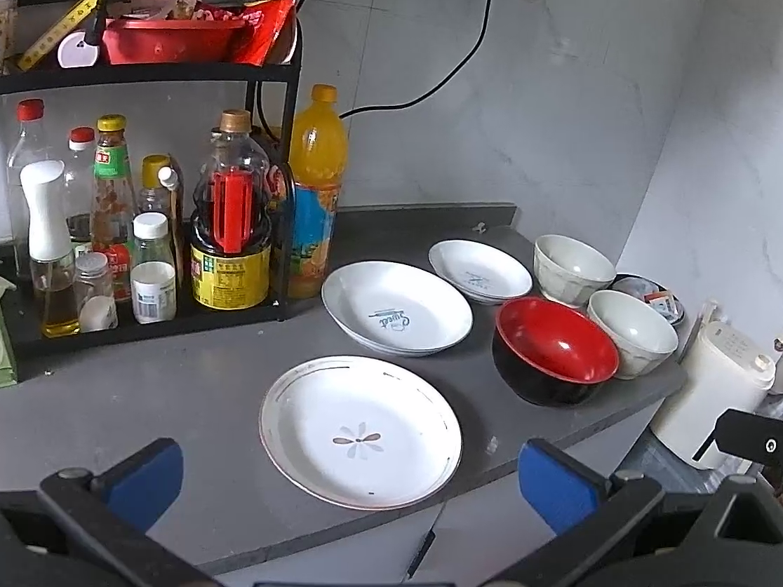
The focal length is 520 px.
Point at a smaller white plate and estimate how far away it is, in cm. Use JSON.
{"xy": [357, 431], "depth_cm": 55.2}
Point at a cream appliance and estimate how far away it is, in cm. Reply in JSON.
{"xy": [731, 371], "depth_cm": 82.9}
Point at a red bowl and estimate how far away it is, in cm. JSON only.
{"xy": [131, 38], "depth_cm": 45.6}
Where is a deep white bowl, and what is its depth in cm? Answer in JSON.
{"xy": [618, 314], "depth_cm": 78.0}
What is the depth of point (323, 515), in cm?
46.6
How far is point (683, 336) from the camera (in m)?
1.235
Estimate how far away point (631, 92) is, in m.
1.072
